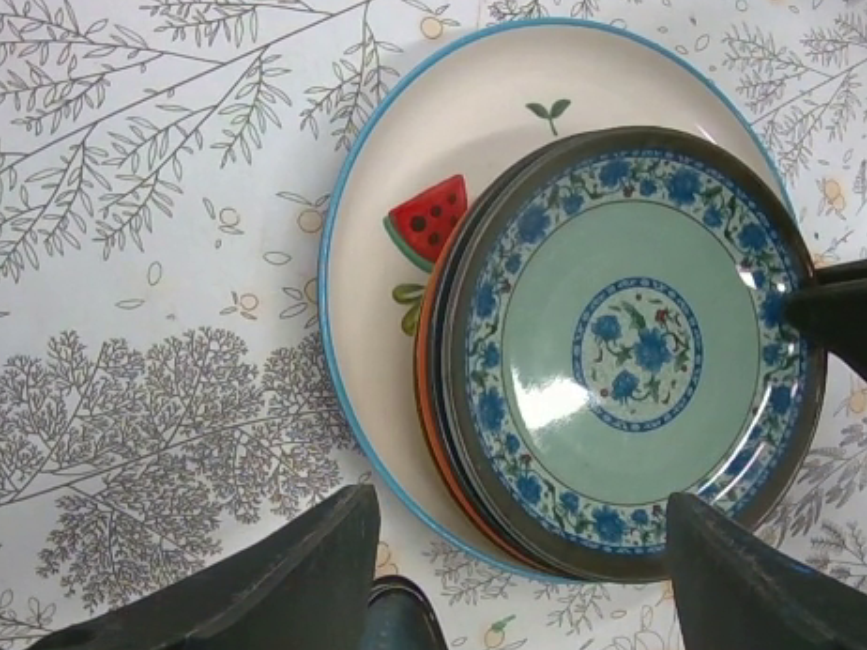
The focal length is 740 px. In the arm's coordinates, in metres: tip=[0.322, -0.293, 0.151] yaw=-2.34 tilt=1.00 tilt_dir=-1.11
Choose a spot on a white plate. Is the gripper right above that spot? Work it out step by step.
White plate: pixel (458, 115)
Going straight down, the gripper lands at: (381, 484)
Gap right in the picture: about 0.025 m
Gap up in the picture: about 0.126 m
Picture right, in the arm's axes = (cos(yaw), sin(yaw)) = (cos(-2.34), sin(-2.34)) = (-0.696, -0.718)
Picture up, in the arm's axes = (-sin(yaw), cos(yaw)) = (0.718, -0.696)
Move = gap right * picture right + gap up * picture up = 0.025 * (-0.696, -0.718) + 0.126 * (0.718, -0.696) = (0.073, -0.106) m
Goal = tip + move = (0.322, -0.293) + (0.073, -0.106) = (0.395, -0.399) m
Length of the move = sqrt(0.073^2 + (-0.106)^2) = 0.129 m
Lined up (within 0.02 m)? 0.129 >= 0.02, so no
